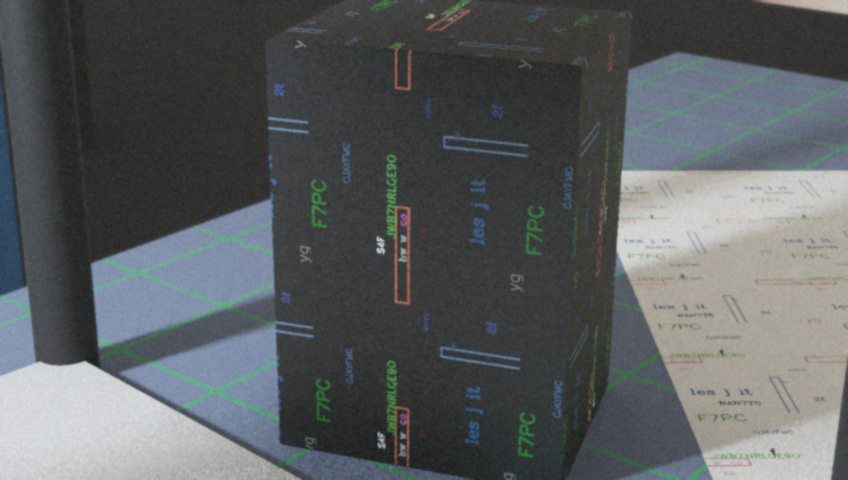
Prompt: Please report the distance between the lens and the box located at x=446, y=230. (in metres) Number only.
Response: 0.355

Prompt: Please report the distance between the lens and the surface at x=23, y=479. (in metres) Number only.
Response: 0.364

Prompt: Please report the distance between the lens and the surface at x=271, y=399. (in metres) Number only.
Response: 0.424

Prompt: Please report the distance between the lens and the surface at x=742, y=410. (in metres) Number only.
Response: 0.419

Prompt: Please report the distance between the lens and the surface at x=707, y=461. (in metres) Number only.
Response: 0.390

